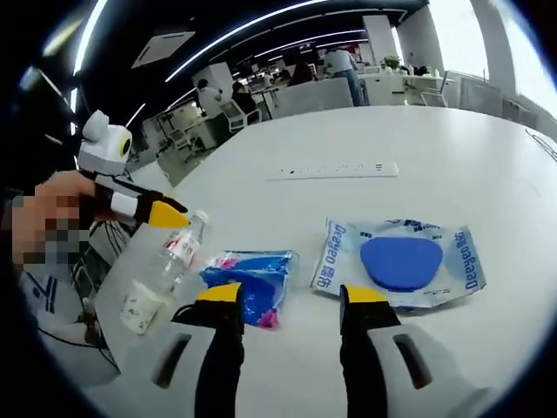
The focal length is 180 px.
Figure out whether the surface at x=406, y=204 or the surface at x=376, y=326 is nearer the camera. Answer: The surface at x=376, y=326.
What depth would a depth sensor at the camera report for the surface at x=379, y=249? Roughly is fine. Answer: 20 cm.
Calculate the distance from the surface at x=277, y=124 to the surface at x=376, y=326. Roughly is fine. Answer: 92 cm.
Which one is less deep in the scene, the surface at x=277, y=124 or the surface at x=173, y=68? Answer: The surface at x=277, y=124.
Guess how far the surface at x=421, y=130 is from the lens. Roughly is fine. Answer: 43 cm.
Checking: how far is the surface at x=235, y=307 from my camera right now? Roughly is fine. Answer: 8 cm.
